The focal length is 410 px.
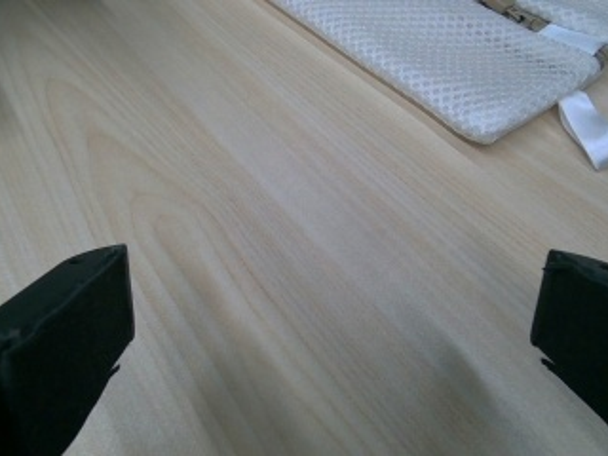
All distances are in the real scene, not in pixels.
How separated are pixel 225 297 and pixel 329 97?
91 mm

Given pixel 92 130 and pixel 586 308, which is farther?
pixel 92 130

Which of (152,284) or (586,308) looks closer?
(586,308)

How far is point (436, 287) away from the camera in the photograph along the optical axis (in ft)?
0.414

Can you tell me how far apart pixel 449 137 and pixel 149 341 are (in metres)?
0.125

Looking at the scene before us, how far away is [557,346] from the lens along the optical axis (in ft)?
0.270

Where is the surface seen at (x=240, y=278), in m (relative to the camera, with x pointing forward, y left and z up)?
(0.128, 0.020, -0.016)

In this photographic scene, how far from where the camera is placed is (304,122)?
0.160 meters

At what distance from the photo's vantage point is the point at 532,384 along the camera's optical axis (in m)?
0.112

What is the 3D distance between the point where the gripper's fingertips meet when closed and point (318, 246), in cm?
2.1

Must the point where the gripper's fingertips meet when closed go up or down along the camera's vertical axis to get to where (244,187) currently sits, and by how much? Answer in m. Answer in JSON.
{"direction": "up", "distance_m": 0.021}

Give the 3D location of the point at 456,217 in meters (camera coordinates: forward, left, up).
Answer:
(0.138, -0.051, 0.003)

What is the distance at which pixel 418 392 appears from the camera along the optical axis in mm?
111

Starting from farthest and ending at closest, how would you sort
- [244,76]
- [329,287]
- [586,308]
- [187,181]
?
[244,76] → [187,181] → [329,287] → [586,308]

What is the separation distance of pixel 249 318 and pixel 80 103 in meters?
0.119

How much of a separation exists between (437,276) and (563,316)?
0.160 ft

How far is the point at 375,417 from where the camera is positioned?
10.8cm

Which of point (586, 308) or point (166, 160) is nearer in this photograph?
point (586, 308)

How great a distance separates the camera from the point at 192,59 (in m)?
0.180

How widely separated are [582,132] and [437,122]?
1.92 inches

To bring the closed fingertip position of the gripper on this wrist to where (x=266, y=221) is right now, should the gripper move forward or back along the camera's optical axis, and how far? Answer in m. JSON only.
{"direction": "forward", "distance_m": 0.026}

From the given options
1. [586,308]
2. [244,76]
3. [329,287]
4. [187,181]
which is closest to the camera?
[586,308]

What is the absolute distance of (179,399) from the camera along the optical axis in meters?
0.111

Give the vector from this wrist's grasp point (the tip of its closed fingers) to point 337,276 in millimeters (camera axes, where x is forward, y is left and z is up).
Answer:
(16, -5, -8)

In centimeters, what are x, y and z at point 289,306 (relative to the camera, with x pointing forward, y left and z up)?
(12.4, 0.4, -2.4)

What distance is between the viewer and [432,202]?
14.1cm

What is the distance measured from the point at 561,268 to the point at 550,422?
52mm
